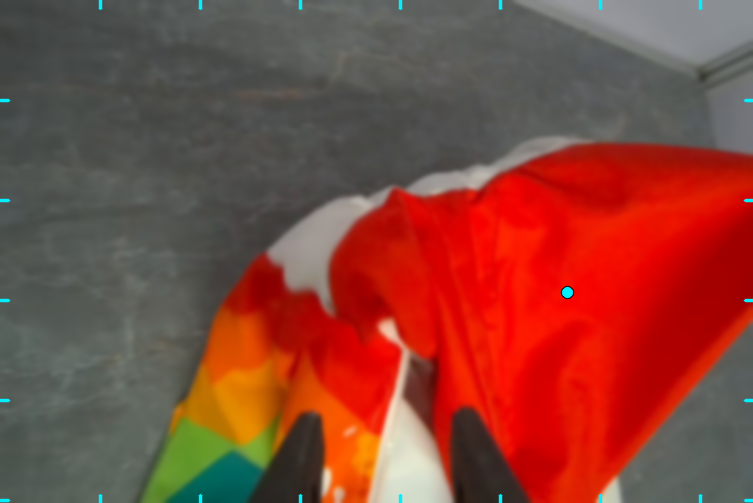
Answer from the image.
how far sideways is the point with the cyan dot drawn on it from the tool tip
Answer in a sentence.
The arm's lateral step to align the jaws with the point with the cyan dot drawn on it is 4.5 in to the right.
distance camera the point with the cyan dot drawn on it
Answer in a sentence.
The distance between the lens and the point with the cyan dot drawn on it is 9.0 in.
